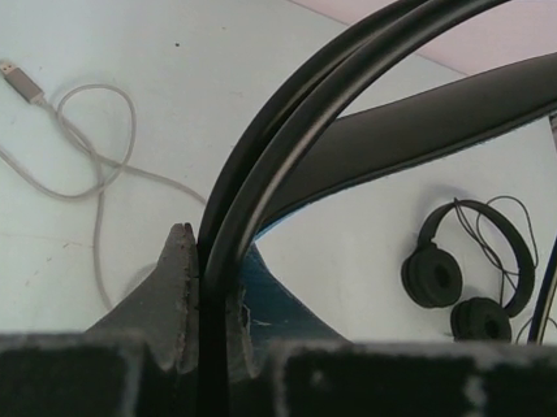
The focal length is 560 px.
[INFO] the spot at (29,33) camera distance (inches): 21
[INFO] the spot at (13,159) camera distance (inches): 19
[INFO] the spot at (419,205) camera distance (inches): 29
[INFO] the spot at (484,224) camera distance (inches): 31
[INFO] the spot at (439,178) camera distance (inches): 30
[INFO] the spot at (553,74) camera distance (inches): 5
